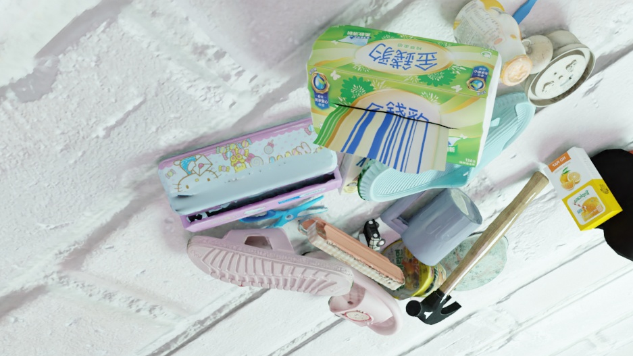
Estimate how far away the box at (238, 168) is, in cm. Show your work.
Edge pixels: (168, 201), (334, 152)
Real size ≈ 21.9 cm
Size in the image = √((334 - 168)² + (201 - 152)²) = 173 px
Focal length ≈ 620 px
Depth = focal length · real size / size in the image = 620 · 21.9 / 173 = 78.5 cm
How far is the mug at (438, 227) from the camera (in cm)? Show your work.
Edge pixels: (405, 246), (465, 193)
Real size ≈ 12.4 cm
Size in the image = √((465 - 405)² + (246 - 193)²) = 80 px
Depth = focal length · real size / size in the image = 620 · 12.4 / 80 = 96.1 cm
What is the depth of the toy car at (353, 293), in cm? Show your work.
Edge pixels: (354, 270), (354, 321)
Real size ≈ 9.0 cm
Size in the image = 321 - 270 = 51 px
Depth = focal length · real size / size in the image = 620 · 9.0 / 51 = 109.4 cm
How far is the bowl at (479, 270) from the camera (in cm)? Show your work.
Edge pixels: (445, 275), (507, 240)
Real size ≈ 13.2 cm
Size in the image = √((507 - 445)² + (275 - 240)²) = 71 px
Depth = focal length · real size / size in the image = 620 · 13.2 / 71 = 115.3 cm
